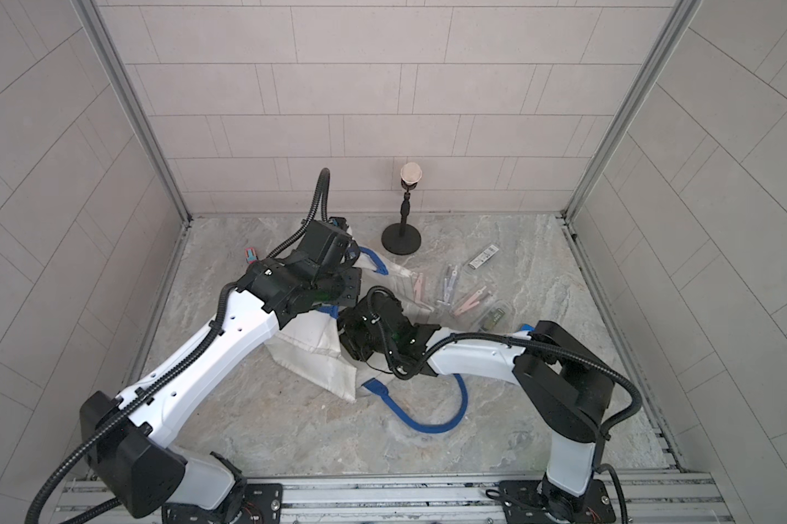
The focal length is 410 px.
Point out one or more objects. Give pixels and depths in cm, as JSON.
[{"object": "pink compass in clear case", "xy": [468, 304], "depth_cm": 101.6}, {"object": "green compass in clear case", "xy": [493, 319], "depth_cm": 98.1}, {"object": "black stand with pink ball", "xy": [403, 237], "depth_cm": 115.2}]
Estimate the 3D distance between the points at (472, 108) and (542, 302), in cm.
52.0
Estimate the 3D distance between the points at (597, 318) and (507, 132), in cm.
52.1
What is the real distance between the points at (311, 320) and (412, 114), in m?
0.573
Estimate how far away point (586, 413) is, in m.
0.477
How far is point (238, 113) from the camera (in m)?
1.009
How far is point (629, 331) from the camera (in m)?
1.024
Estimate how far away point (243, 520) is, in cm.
72.1
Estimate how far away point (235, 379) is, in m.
0.897
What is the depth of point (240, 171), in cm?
114.4
